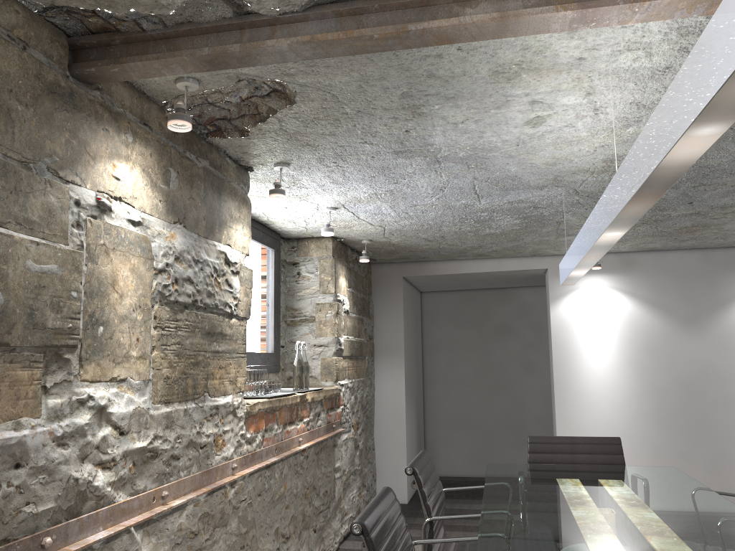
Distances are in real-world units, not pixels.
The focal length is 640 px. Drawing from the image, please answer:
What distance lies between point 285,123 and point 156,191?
0.56 metres

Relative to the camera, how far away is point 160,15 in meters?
1.68

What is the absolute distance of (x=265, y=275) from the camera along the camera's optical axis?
14.0ft

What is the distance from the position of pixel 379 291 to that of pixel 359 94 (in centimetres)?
379

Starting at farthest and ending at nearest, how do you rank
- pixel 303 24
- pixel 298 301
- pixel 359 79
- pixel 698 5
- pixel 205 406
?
pixel 298 301 > pixel 205 406 > pixel 359 79 > pixel 303 24 > pixel 698 5

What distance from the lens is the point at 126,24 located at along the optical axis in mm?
1731

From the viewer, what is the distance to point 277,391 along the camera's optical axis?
3.51 meters

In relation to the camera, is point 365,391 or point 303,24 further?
point 365,391

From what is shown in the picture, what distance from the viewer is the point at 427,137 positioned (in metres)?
2.60

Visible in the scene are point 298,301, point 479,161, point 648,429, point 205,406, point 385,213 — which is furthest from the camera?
point 648,429

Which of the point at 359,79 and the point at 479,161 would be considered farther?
the point at 479,161

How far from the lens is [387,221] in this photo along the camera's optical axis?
4.15 metres

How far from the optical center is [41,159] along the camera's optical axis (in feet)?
5.35

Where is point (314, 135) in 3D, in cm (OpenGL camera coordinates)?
(-21, 56, -257)

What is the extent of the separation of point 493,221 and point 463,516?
2.26 meters

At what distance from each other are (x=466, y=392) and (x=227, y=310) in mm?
4708

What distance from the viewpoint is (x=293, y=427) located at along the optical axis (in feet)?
11.4

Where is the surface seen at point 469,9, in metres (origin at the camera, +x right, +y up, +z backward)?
(0.26, 0.67, -1.60)

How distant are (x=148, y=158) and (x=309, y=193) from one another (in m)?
1.36

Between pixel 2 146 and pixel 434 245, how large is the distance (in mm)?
3789

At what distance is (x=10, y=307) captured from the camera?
1.50 metres

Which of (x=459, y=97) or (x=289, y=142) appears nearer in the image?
(x=459, y=97)

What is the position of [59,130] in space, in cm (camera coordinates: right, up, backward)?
(-82, 39, -171)
